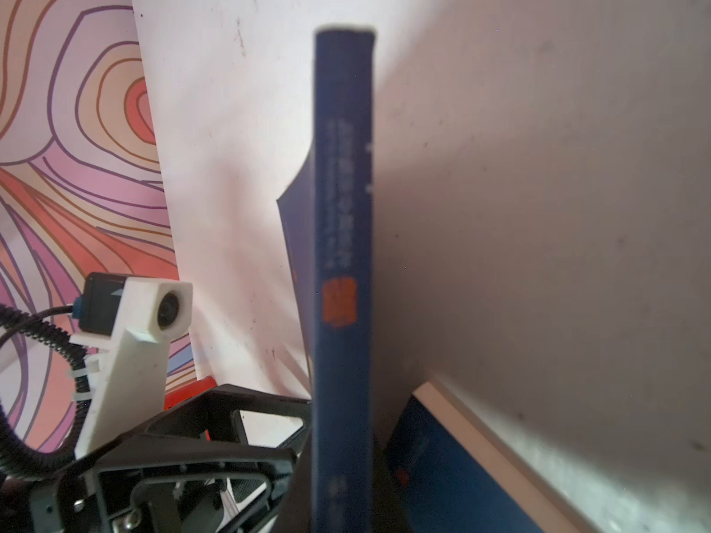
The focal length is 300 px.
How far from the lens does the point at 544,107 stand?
74 mm

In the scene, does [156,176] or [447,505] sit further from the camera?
[156,176]

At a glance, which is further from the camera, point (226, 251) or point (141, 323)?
point (226, 251)

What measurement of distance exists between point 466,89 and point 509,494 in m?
0.119

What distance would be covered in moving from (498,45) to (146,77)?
491mm

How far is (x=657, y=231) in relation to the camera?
2.52 inches

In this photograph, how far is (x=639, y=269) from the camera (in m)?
0.067

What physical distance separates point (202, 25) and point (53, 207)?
0.351 metres

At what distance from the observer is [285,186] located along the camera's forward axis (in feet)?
0.564

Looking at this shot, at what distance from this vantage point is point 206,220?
294mm

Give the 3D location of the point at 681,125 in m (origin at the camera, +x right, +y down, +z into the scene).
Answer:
(0.063, -0.025, 0.059)

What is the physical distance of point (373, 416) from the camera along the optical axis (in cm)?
14.8

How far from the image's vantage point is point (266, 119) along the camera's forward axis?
0.571 feet

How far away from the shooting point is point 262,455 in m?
0.139

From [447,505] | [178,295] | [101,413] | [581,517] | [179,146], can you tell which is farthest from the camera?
[179,146]

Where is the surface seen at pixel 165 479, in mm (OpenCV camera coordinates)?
(-85, 89, 131)

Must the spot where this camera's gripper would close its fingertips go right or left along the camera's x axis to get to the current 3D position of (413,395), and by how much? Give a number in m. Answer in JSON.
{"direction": "right", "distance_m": 0.025}

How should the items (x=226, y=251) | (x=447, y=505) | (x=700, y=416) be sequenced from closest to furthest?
(x=700, y=416) → (x=447, y=505) → (x=226, y=251)

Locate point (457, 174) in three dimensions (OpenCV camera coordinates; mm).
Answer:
(31, -27, 93)

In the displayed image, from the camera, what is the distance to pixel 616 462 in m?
0.078

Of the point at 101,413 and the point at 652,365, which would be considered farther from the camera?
the point at 101,413

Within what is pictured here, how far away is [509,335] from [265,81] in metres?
0.171

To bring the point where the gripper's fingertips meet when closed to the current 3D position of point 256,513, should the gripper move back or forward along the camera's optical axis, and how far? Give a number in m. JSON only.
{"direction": "forward", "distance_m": 0.043}

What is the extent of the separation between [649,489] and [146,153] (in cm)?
59.2

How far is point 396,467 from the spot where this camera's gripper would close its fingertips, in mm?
52

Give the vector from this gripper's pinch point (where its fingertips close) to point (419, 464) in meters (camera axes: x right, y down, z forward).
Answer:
(0.028, 0.024, 0.027)

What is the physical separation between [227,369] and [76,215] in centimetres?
31.4
